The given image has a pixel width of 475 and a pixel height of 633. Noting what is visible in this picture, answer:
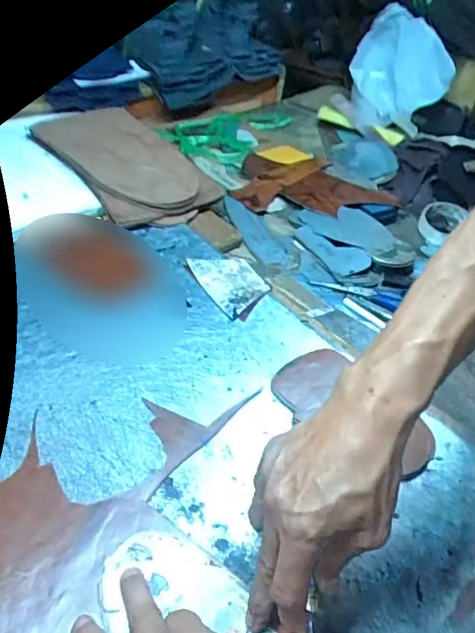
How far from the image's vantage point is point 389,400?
0.961ft

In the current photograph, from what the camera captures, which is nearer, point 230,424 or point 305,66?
point 230,424

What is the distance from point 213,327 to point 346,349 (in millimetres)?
148

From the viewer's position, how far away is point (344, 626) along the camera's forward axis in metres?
0.33

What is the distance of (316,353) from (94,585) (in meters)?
0.30

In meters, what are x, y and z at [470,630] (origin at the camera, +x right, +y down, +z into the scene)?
(0.157, 0.211, 0.333)

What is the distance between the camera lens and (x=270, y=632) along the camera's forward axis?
32.6 cm

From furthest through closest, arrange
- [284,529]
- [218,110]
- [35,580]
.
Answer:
[218,110], [35,580], [284,529]

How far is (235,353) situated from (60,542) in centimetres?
24.3

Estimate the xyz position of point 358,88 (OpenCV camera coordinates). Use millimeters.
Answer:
(258, -489, 1056)

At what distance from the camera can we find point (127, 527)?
37.2 cm

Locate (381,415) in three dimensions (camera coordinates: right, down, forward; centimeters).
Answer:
(8.5, 5.9, 29.1)

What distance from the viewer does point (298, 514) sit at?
0.28 m

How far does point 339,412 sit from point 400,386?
4.0 cm

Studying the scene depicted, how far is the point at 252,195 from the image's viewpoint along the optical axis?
2.653ft

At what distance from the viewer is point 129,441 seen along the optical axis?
432mm

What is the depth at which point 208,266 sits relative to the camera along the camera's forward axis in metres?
0.63

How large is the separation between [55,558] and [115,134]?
63.8 cm

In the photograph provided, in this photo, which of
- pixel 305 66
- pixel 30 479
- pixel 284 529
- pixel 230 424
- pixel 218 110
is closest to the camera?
pixel 284 529

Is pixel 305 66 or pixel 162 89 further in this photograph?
pixel 305 66

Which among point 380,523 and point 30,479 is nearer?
point 380,523

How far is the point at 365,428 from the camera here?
0.29m

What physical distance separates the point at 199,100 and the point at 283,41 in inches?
22.94
